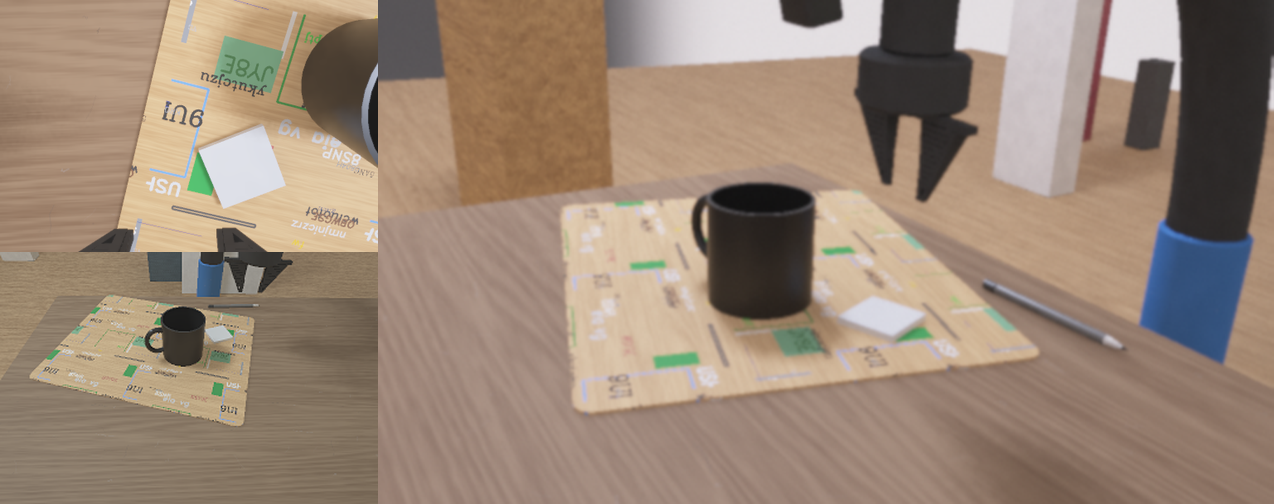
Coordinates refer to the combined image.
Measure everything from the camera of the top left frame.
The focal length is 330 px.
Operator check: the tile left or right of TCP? right
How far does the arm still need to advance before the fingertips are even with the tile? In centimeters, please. about 11.8 cm
